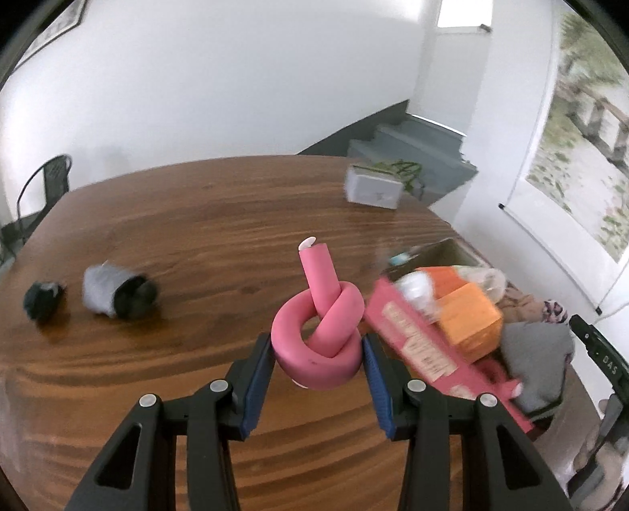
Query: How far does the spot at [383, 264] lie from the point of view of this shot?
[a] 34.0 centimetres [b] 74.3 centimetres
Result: a
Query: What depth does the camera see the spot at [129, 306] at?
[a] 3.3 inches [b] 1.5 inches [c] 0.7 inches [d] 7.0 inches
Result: d
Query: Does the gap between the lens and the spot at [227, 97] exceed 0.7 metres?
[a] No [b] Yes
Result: b
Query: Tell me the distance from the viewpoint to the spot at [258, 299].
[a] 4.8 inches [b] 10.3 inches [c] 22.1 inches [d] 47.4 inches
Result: b
